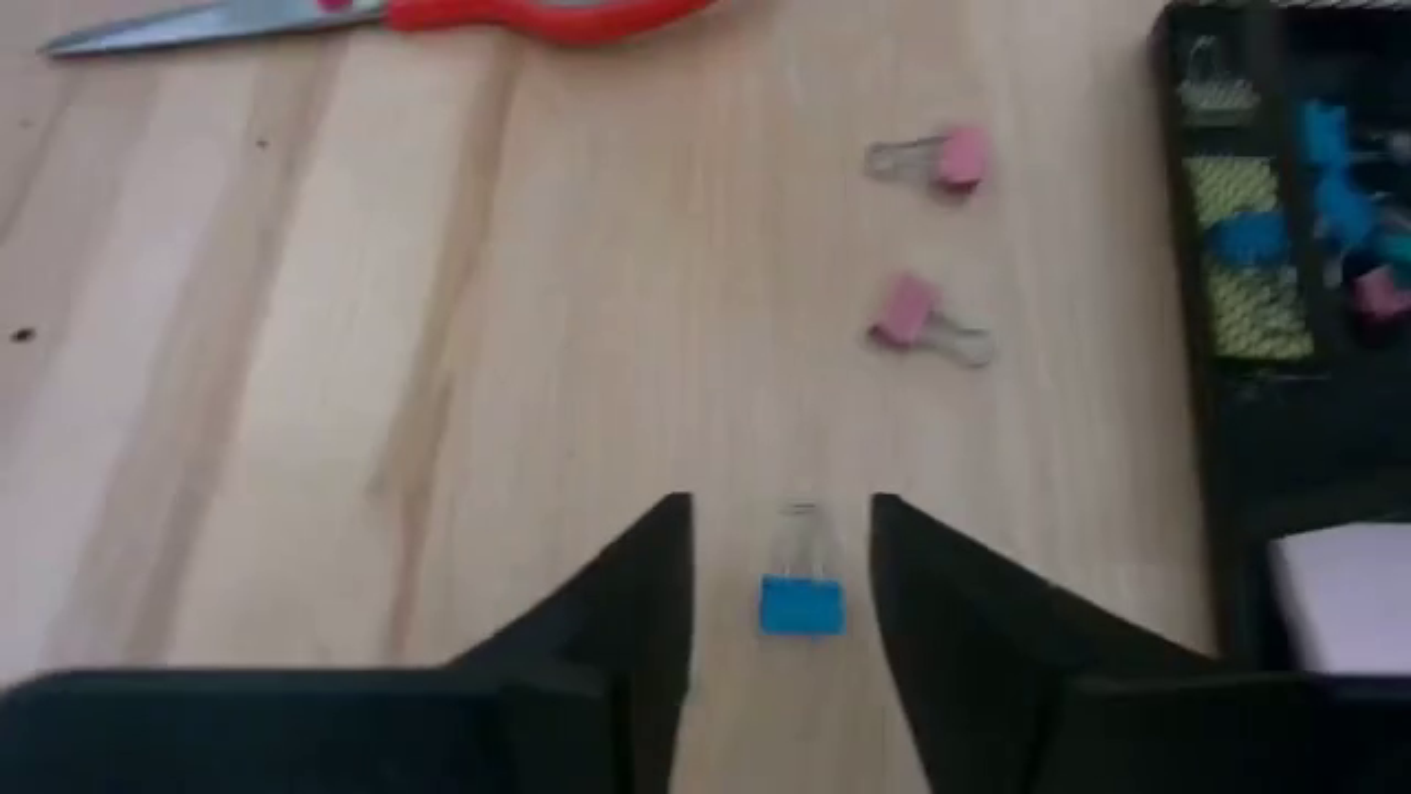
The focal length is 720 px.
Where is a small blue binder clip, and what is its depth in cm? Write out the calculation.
Pixel: (801, 592)
Edge pixels: (802, 503), (802, 634)
Apparent span = 634 − 503 = 131 px
True span ≈ 2.4 cm
Distance = focal length × true span ÷ apparent span = 720 × 2.4 ÷ 131 = 13.2 cm
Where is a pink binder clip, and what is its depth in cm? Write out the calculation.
Pixel: (913, 327)
Edge pixels: (885, 302), (994, 356)
Apparent span = √((994 − 885)² + (356 − 302)²) = 122 px
True span ≈ 2.5 cm
Distance = focal length × true span ÷ apparent span = 720 × 2.5 ÷ 122 = 14.8 cm
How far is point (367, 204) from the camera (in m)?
0.169
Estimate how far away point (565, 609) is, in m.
0.069
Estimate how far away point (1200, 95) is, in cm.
15.8
